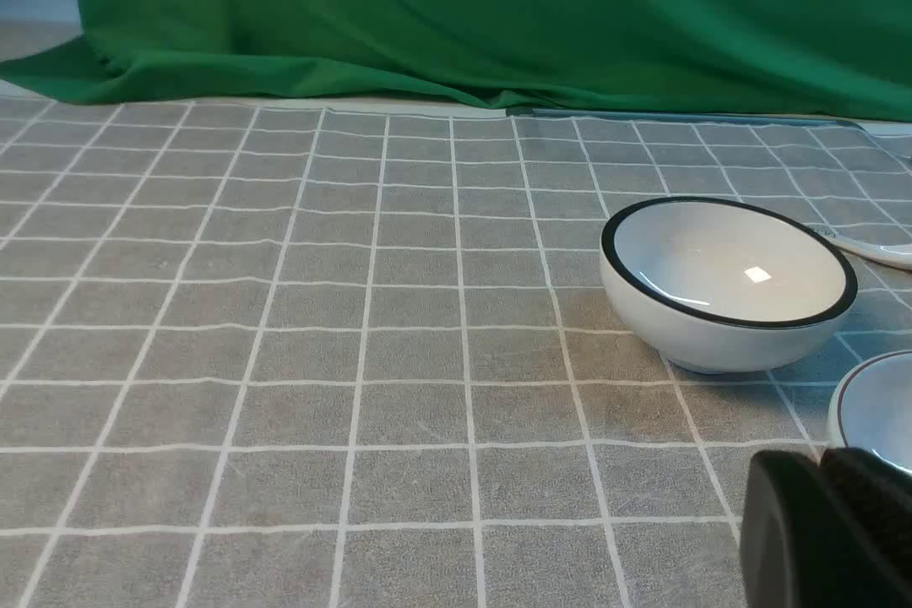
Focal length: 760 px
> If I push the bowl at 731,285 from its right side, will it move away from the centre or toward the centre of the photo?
toward the centre
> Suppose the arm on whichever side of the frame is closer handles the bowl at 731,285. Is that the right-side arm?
yes
